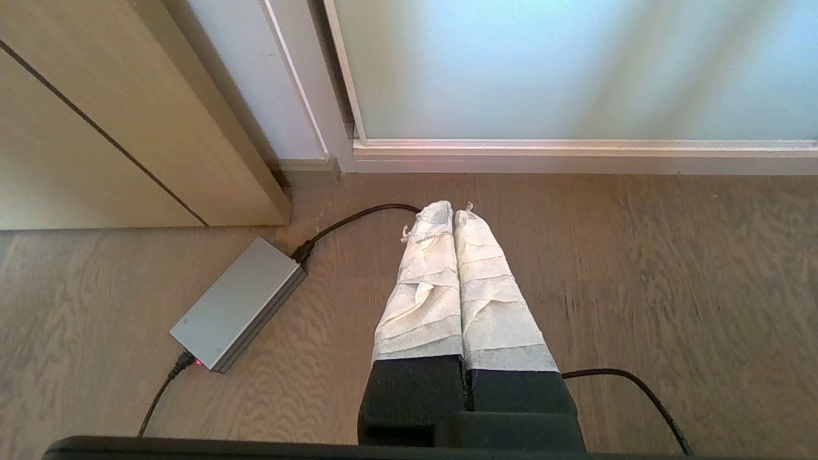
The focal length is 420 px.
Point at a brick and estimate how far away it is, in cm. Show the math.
Position in the image: (240, 303)
Endpoints: (193, 356), (286, 254)
Size in pixels = √((286 − 193)² + (356 − 254)²) = 138 px
Actual size ≈ 22.0 cm
Distance from the camera = focal length × actual size / size in pixels = 420 × 22.0 / 138 = 67.0 cm
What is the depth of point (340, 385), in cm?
69.0
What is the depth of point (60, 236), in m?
0.84
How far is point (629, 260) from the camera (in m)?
0.76
